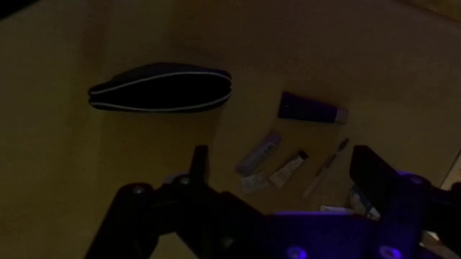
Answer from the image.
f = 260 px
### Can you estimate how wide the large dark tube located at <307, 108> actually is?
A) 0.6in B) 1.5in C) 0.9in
B)

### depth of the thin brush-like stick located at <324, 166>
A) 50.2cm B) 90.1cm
A)

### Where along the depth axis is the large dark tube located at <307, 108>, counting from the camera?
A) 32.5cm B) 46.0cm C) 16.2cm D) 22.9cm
B)

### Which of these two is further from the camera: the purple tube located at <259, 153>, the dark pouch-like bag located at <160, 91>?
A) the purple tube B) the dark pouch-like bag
A)

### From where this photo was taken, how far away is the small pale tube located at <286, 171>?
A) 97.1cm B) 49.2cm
B)

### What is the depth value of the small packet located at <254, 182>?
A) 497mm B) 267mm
A)

